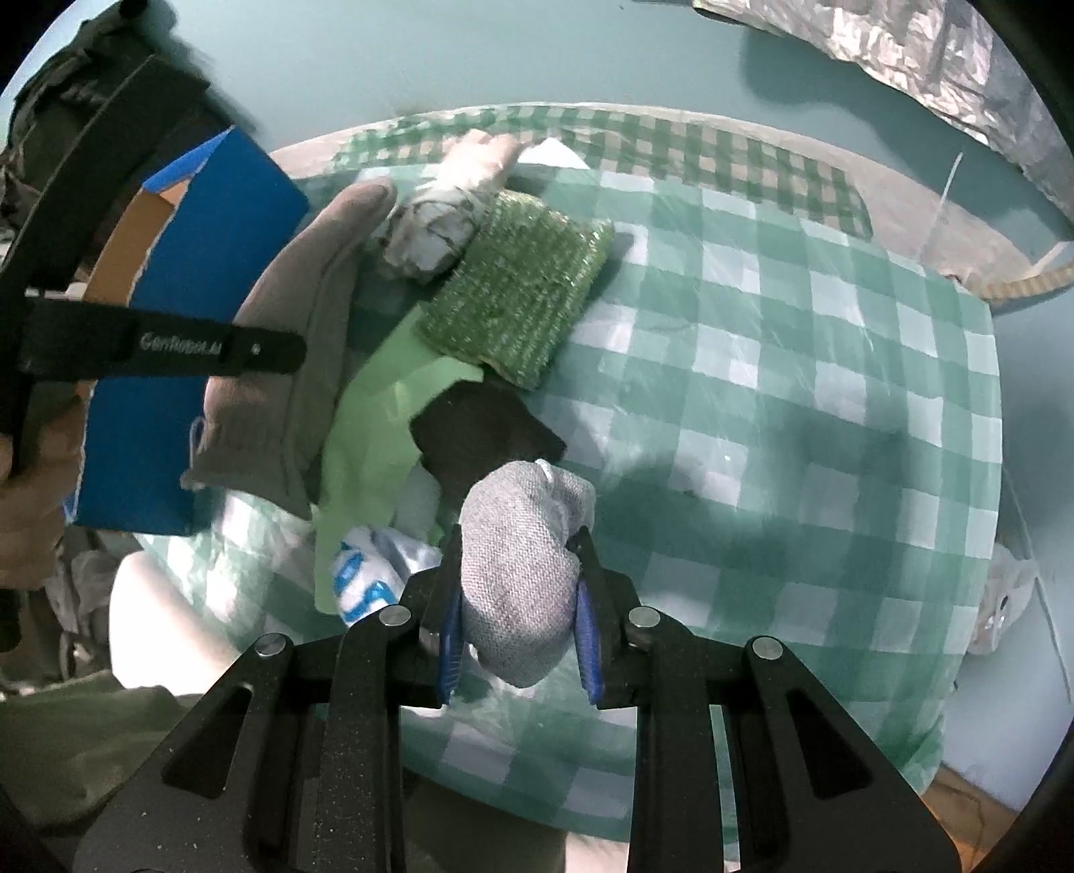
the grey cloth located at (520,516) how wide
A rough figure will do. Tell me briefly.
Something like 3 centimeters.

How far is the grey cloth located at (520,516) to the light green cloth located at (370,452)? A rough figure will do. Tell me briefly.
approx 14 centimeters

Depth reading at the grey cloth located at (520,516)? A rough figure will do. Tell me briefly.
The camera is 10 centimeters from the grey cloth located at (520,516).

